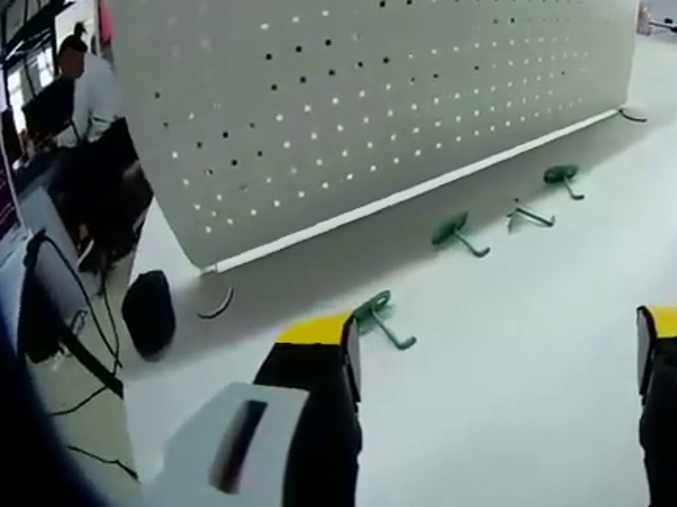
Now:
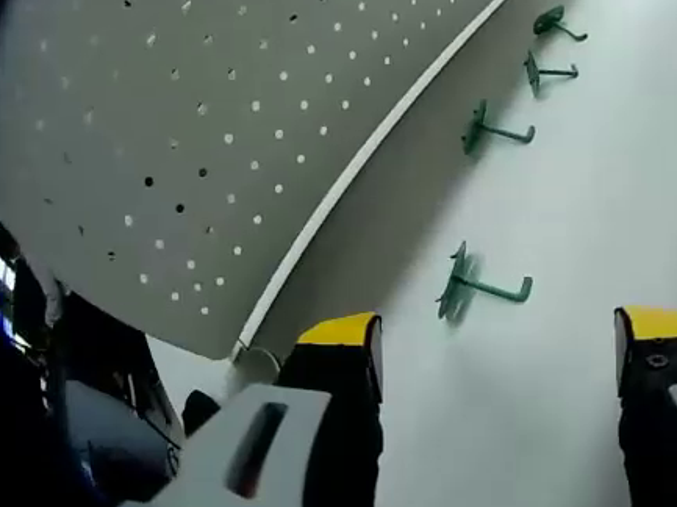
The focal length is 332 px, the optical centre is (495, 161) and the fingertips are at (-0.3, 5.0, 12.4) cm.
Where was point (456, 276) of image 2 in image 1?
[372, 311]
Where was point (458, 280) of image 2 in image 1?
[372, 314]
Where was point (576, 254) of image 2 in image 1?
[458, 342]
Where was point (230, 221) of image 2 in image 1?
[260, 192]
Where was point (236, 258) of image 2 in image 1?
[249, 216]
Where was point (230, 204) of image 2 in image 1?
[266, 182]
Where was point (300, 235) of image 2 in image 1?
[296, 233]
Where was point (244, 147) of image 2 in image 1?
[293, 156]
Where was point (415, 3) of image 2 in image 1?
[459, 120]
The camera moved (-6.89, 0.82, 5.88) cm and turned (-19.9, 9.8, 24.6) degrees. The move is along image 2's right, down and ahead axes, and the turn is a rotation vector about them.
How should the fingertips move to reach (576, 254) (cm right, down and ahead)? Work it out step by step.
Same point in image 1: (458, 342)
Lens distortion: large, but it mostly cancels out here
With the camera's turn undone = (458, 342) rotated by (19.9, -9.8, -24.6) degrees = (457, 227)
Shift in x = 457 − 576 = -119 px
Pixels from centre = 457 − 495 = -38 px
Depth = (focal length × move right − pixels from centre × move ahead) / shift = (332 × (-6.89) − (-38) × 5.88) / (-119) = (-2287.48 − (-223.44)) / (-119) = -2064.04 / (-119) = 17.3 cm
Right of the camera ≈ 4.4 cm
Down from the camera ≈ 5.1 cm
Offset = (right, down, depth) − fingertips = (4.4, 5.1, 17.3) − (-0.3, 5.0, 12.4) = (4.7, 0.1, 4.9) cm
Would the fingertips close on that exact spot? no
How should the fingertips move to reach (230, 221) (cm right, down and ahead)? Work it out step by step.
Same point in image 1: (260, 192)
Lens distortion: too large to triangulate
Estimated depth ≈ 15.3 cm
Right of the camera ≈ -16.3 cm
Down from the camera ≈ 3.7 cm
Offset = (right, down, depth) − fingertips = (-16.3, 3.7, 15.3) − (-0.3, 5.0, 12.4) = (-16.0, -1.3, 2.9) cm
Would the fingertips close on that exact spot? no
